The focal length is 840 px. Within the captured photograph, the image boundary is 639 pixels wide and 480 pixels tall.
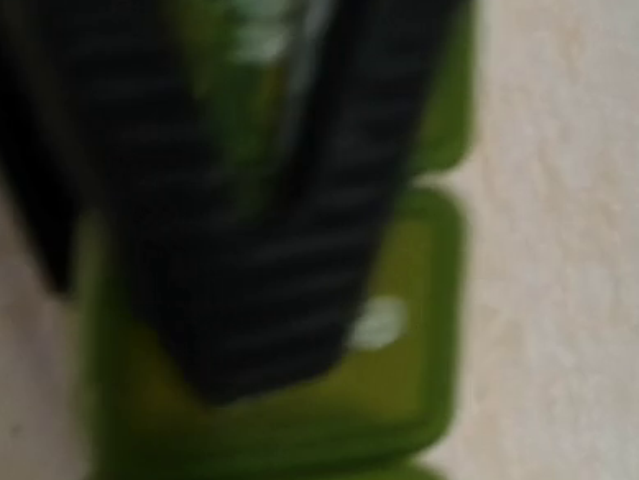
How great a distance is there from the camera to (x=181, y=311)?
65mm

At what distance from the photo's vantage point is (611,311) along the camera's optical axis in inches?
15.64

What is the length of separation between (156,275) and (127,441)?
0.062 feet

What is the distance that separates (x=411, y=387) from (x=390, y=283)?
1.2 centimetres

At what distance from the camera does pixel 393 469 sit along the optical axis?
89 millimetres

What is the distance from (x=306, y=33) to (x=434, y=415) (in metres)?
0.043

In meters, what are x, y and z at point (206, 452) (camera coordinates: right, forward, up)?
(-0.011, 0.077, -0.020)

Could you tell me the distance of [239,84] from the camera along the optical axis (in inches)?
2.84

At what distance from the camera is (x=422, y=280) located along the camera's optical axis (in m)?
0.086

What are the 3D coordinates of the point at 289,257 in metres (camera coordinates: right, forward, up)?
(-0.002, 0.069, -0.001)

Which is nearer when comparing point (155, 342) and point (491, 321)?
point (155, 342)

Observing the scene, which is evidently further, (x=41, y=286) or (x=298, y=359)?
(x=41, y=286)

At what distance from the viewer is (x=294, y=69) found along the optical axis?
0.240 feet

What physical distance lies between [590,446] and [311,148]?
328mm

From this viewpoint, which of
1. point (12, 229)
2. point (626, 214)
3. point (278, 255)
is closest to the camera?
point (278, 255)

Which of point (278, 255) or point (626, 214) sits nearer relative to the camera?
point (278, 255)

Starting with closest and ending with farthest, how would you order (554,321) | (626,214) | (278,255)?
(278,255) < (554,321) < (626,214)

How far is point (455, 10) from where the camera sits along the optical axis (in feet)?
0.231

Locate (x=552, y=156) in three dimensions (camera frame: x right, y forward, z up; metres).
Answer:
(0.108, 0.379, 0.038)

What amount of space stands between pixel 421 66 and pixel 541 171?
0.311 meters

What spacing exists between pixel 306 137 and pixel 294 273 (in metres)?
0.012

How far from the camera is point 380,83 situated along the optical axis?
69 millimetres

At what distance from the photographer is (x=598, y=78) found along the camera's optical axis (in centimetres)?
43.9
